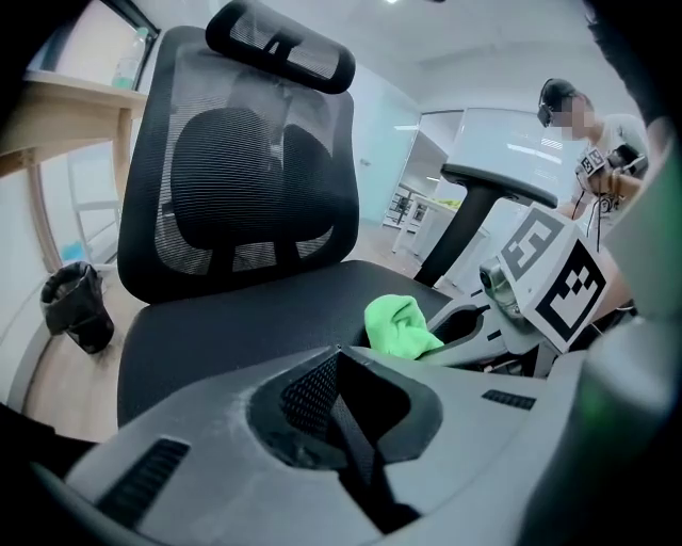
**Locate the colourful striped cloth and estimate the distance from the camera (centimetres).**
not found

**Please tell me the depth of the point at x=260, y=197 as seen from the camera. (in centimetres) Leave out the unit.**
24.6

**please estimate depth for the cloth
(in centimetres) Leave out the unit.**
15.0

